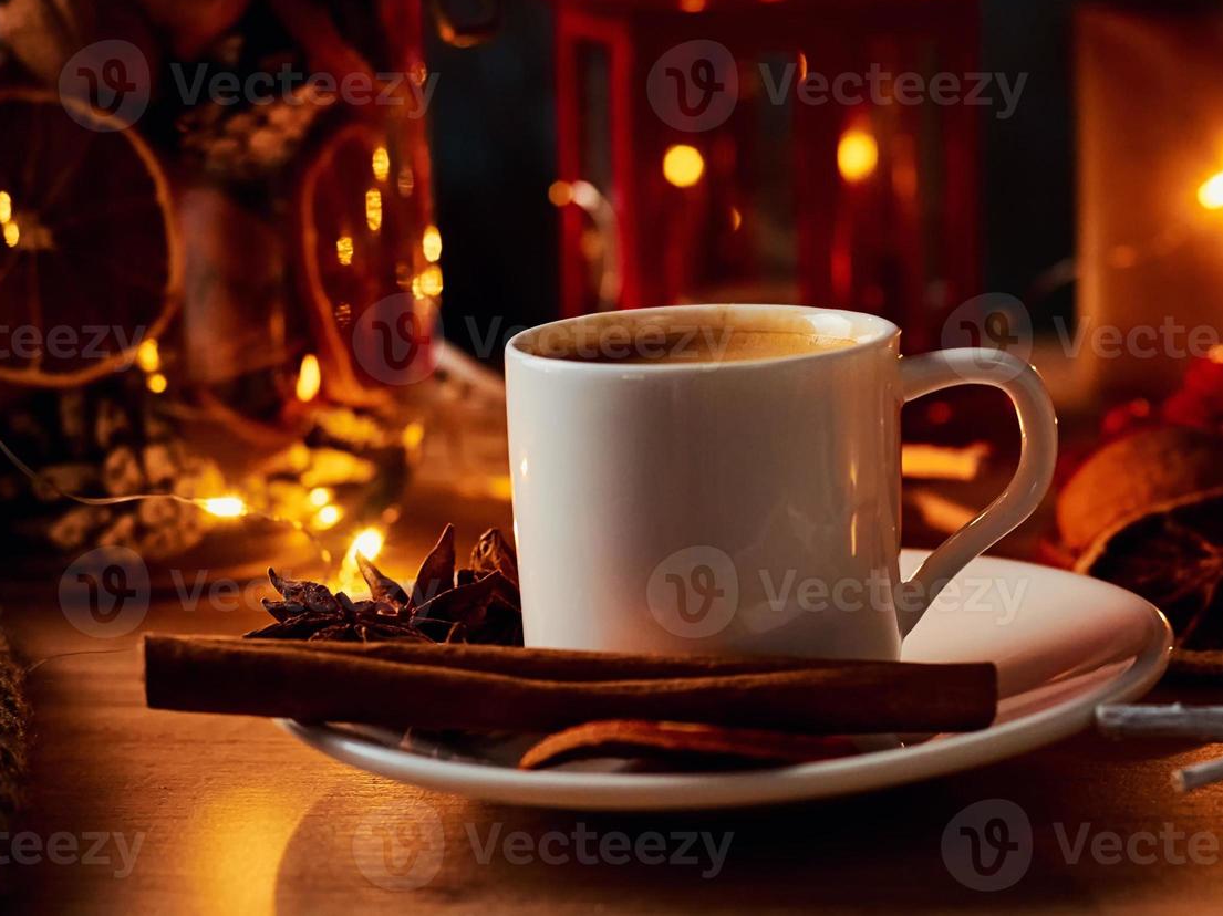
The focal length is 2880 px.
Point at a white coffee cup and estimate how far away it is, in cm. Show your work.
Position in the image: (734, 480)
Endpoints: (514, 486), (1056, 461)
Apparent span = √((1056 − 514)² + (486 − 461)²) = 543 px
True span ≈ 7.4 cm
Depth = focal length × true span ÷ apparent span = 2880 × 7.4 ÷ 543 = 39.2 cm
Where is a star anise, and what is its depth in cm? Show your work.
Position in the image: (412, 606)
Endpoints: (246, 635), (519, 586)
Apparent span = √((519 − 246)² + (635 − 586)²) = 277 px
True span ≈ 4.1 cm
Depth = focal length × true span ÷ apparent span = 2880 × 4.1 ÷ 277 = 42.6 cm
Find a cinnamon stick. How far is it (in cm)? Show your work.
Position in the image: (555, 687)
Endpoints: (152, 674), (991, 700)
Apparent span = √((991 − 152)² + (700 − 674)²) = 839 px
True span ≈ 11.1 cm
Depth = focal length × true span ÷ apparent span = 2880 × 11.1 ÷ 839 = 38.1 cm
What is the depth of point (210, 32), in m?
0.472
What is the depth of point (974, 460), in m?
0.575
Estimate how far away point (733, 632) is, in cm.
39.3
